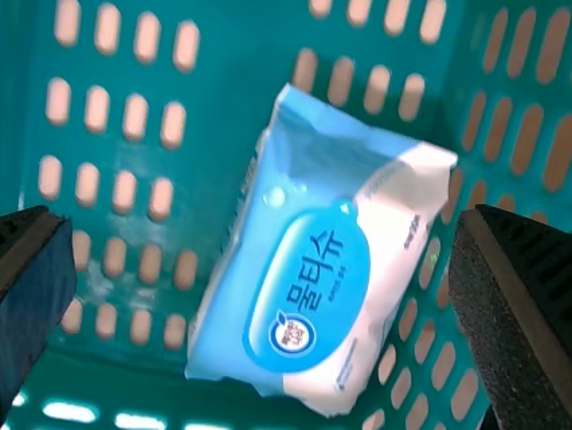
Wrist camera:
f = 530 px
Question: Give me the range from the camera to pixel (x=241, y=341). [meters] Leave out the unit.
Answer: 0.234

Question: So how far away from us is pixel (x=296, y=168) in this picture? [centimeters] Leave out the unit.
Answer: 21.1

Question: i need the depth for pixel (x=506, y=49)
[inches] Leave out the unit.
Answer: 8.0

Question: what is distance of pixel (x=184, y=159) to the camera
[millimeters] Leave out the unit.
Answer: 254

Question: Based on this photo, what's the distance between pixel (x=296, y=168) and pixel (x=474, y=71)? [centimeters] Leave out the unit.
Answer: 9.1

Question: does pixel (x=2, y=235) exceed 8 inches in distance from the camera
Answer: nope

